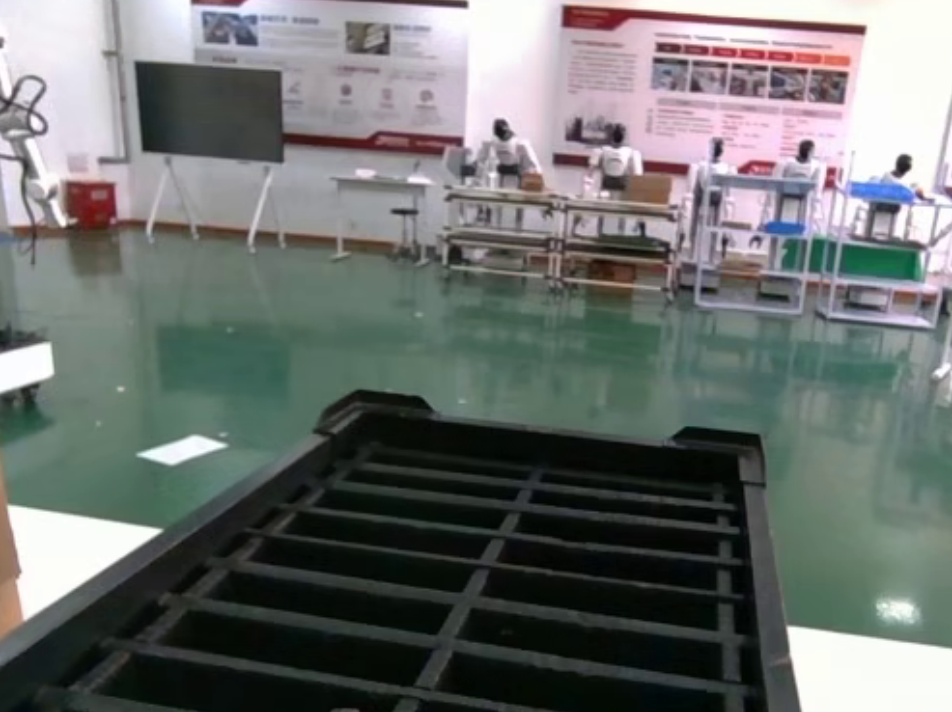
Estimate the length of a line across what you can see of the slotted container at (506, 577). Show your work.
Actual size ~ 33.1 cm
Opposite edges: (26, 629), (784, 629)
Size in pixels = 784 - 26 = 758 px
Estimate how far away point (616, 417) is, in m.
3.360
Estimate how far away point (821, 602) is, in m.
2.160
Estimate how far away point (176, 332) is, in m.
4.054
